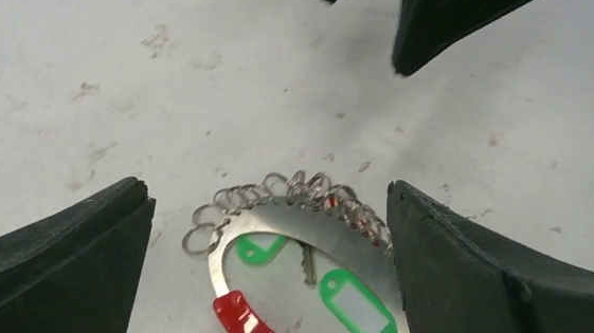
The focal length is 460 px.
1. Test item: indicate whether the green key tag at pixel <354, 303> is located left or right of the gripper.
Right.
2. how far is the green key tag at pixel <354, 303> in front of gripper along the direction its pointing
8 mm.
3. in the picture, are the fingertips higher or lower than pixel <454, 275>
Higher.
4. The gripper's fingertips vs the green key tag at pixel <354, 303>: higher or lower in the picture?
Higher.
